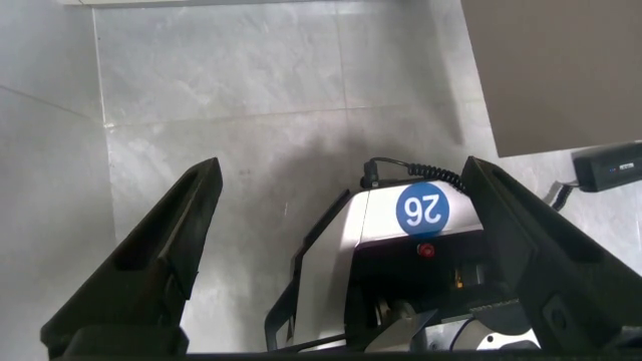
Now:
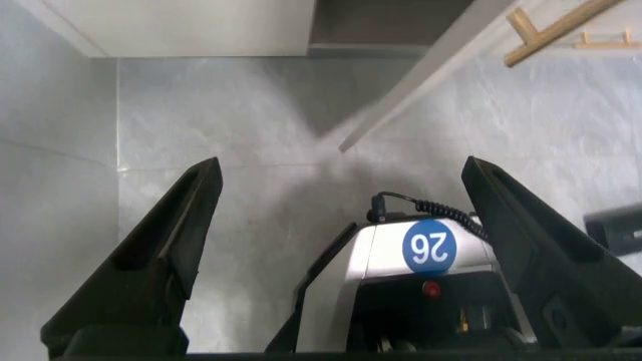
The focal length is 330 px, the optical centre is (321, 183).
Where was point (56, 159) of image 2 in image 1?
[38, 107]
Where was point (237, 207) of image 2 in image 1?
[228, 158]
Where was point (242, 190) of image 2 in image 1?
[232, 141]
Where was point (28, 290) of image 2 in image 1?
[23, 233]
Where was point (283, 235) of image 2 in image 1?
[276, 184]
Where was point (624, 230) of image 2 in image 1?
[611, 164]
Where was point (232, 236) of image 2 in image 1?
[225, 187]
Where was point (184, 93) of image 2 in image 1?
[165, 44]
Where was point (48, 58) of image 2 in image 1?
out of view
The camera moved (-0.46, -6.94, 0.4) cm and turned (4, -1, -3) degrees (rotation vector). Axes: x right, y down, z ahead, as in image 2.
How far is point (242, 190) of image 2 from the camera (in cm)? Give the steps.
In image 1: (232, 141)
Lens distortion: small
Corrected for the turn = (232, 141) rotated by (-4, 1, 3) degrees = (240, 160)
Parallax in y = 160 − 190 = -30 px
Pixels from centre = 160 − 183 = -23 px
Depth = (focal length × move down − pixels from centre × move ahead) / parallax = (330 × (-6.94) − (-23) × 0.4) / (-30) = (-2290.2 − (-9.2)) / (-30) = -2281 / (-30) = 76.0 cm
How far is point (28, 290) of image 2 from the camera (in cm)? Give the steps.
In image 1: (23, 233)
Lens distortion: small
Corrected for the turn = (23, 233) rotated by (-4, 1, 3) degrees = (27, 240)
Parallax in y = 240 − 290 = -50 px
Pixels from centre = 240 − 183 = 57 px
Depth = (focal length × move down − pixels from centre × move ahead) / parallax = (330 × (-6.94) − 57 × 0.4) / (-50) = (-2290.2 − 22.8) / (-50) = -2313 / (-50) = 46.3 cm
